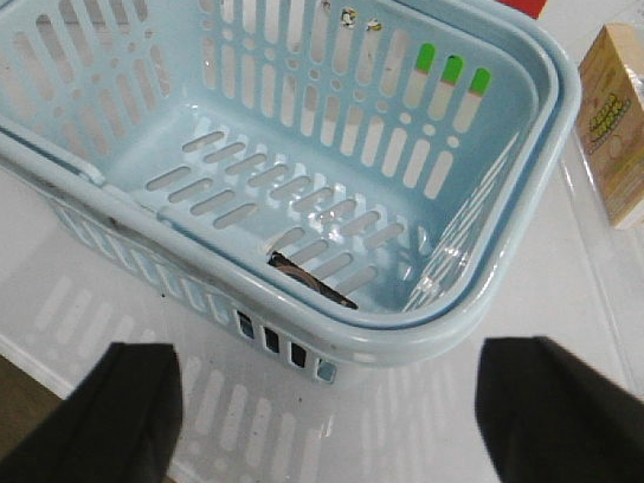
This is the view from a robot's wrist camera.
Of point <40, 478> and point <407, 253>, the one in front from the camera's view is point <40, 478>.
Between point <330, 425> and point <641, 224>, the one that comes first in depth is point <330, 425>.
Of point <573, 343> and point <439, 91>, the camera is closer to point <439, 91>.
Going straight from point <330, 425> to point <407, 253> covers 14.2 cm.
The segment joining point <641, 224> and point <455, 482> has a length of 27.5 cm.
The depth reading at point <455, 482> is 38.6 cm.
